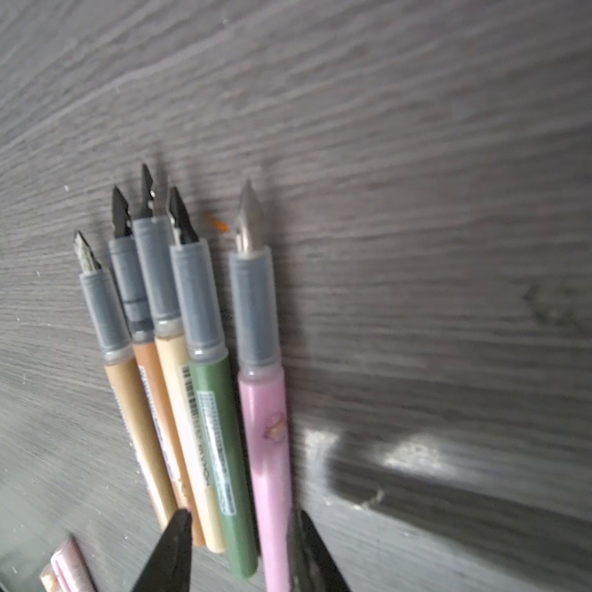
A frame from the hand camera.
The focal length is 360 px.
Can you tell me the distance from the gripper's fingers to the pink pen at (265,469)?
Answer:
The fingertips are 1.5cm from the pink pen at (265,469).
